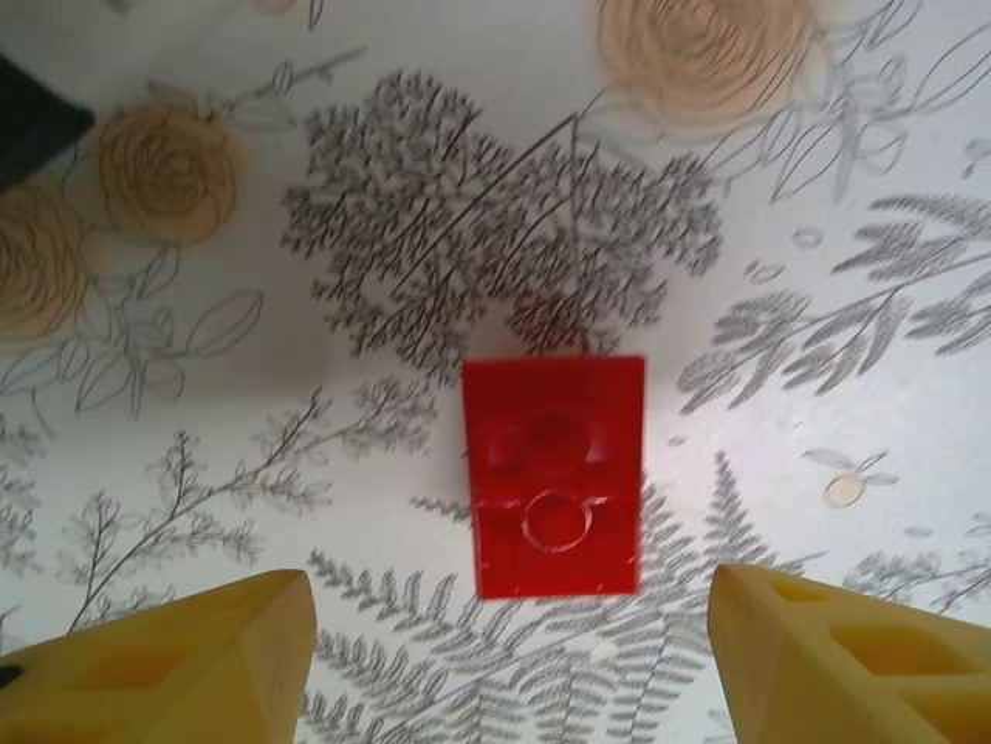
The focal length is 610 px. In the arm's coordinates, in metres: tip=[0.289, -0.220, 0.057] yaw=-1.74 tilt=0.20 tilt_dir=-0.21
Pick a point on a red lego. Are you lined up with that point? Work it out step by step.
Red lego: pixel (555, 475)
Going straight down, the gripper lands at: (510, 533)
Error right in the picture ≈ 0.008 m
Error up in the picture ≈ 0.013 m
Picture right, in the arm's axes = (cos(yaw), sin(yaw)) = (cos(-1.74), sin(-1.74)) = (-0.168, -0.986)
Picture up, in the arm's axes = (-sin(yaw), cos(yaw)) = (0.986, -0.168)
Move = error right × picture right + error up × picture up = 0.008 × (-0.168, -0.986) + 0.013 × (0.986, -0.168) = (0.011, -0.010) m
New position = tip + move = (0.289, -0.220) + (0.011, -0.010) = (0.300, -0.230) m
Length of the move = √(0.011² + (-0.010)²) = 0.015 m
Lined up (within 0.02 m)? 0.015 < 0.02, so yes
